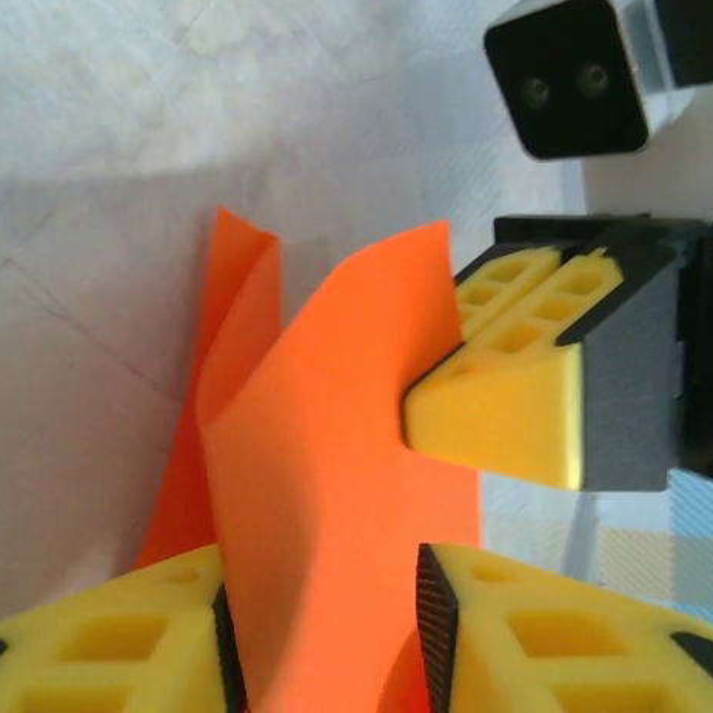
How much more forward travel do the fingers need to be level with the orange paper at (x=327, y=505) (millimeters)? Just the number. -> 19
